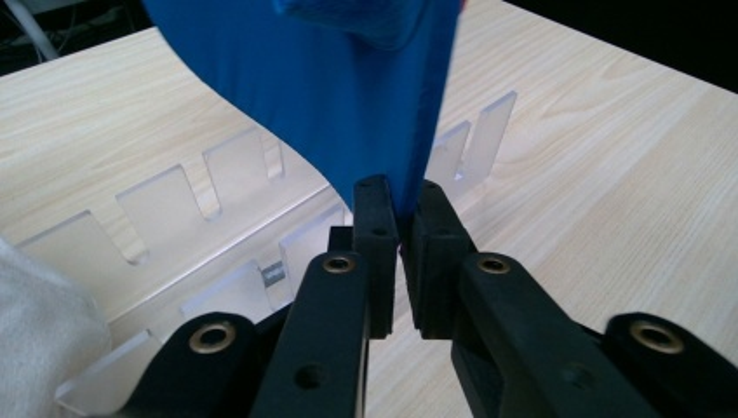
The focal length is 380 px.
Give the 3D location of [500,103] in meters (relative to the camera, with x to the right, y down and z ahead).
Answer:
(0.067, -0.054, 0.191)

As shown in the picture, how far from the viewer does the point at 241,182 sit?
7.60 inches

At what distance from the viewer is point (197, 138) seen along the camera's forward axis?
27.3 centimetres

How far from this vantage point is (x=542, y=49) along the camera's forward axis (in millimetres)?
348

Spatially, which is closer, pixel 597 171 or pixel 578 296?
pixel 578 296

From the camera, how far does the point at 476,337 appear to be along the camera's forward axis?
0.077m

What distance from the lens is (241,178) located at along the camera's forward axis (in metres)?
0.191

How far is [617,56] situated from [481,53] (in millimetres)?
124

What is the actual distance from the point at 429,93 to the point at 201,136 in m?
0.232

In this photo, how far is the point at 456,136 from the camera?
18.6 cm

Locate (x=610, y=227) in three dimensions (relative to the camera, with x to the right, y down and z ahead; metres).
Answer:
(0.144, 0.011, 0.224)

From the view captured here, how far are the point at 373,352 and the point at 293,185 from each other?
0.105 m

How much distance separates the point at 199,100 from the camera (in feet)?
0.988

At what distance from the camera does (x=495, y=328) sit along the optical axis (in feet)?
0.204

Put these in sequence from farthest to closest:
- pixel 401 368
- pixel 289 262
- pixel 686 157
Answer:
pixel 686 157
pixel 401 368
pixel 289 262

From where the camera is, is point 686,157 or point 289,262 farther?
point 686,157

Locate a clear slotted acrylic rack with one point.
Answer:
(174, 201)

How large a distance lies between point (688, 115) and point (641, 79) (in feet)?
0.168
